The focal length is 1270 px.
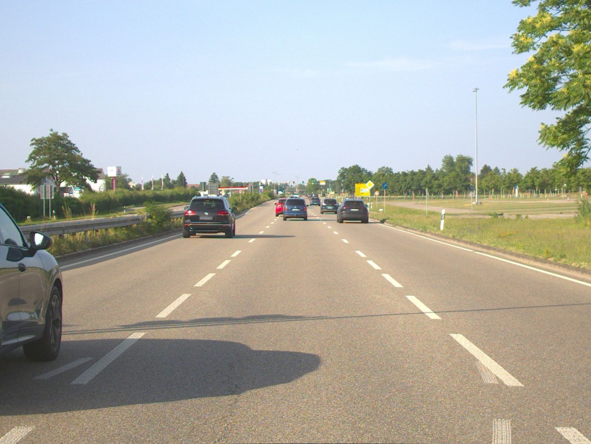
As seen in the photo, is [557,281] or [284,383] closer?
[284,383]

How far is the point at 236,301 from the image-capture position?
61.9 ft

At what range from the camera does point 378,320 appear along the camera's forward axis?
16.1 meters

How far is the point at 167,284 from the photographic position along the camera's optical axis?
22.6 m

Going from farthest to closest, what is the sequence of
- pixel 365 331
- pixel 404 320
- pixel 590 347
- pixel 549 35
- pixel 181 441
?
pixel 549 35 → pixel 404 320 → pixel 365 331 → pixel 590 347 → pixel 181 441

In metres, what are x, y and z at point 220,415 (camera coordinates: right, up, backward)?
(-0.53, -1.36, -9.00)

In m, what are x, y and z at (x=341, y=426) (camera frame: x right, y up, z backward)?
(0.31, -1.37, -8.55)

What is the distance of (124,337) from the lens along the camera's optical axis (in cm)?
1407

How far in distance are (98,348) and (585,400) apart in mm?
5372

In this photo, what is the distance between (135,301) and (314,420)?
1022cm

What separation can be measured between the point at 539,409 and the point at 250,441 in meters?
2.47

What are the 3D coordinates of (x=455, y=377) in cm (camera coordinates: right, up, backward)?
(138, -133, -1090)

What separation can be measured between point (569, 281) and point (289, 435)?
1704cm

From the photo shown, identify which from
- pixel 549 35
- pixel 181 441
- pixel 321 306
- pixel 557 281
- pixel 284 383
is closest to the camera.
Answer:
pixel 181 441

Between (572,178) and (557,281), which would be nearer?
(557,281)

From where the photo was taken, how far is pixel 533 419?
8954mm

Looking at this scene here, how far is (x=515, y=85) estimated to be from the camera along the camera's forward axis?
1446 inches

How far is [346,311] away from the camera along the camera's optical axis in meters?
17.4

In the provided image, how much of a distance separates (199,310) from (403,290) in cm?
513

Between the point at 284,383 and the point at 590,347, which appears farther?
the point at 590,347

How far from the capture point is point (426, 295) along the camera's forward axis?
20265 millimetres

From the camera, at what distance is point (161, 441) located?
26.3 ft

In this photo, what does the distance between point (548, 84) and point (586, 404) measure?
2727 cm
